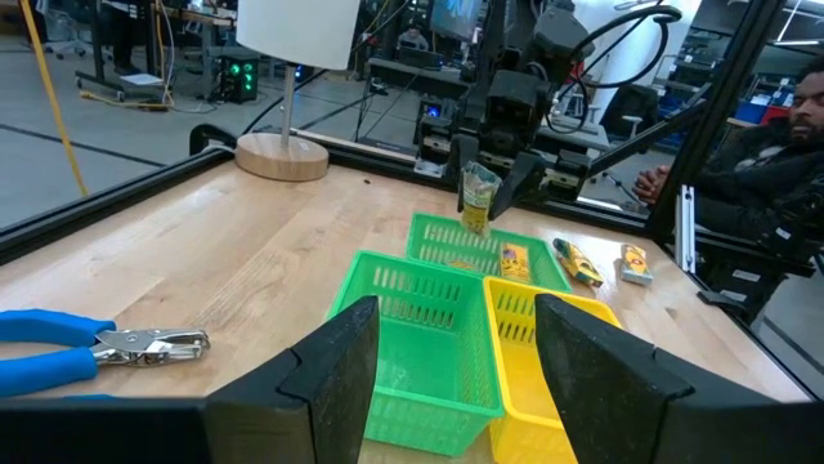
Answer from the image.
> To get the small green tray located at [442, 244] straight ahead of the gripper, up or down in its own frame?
The gripper should go down.
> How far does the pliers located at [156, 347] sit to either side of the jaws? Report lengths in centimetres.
18.1 cm to the left.
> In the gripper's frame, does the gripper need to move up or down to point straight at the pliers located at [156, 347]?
It's down in the gripper's frame.
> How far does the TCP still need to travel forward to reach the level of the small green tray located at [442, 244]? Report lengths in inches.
13.5 in ahead.
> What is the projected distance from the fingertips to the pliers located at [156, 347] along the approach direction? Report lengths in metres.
Roughly 0.134 m.
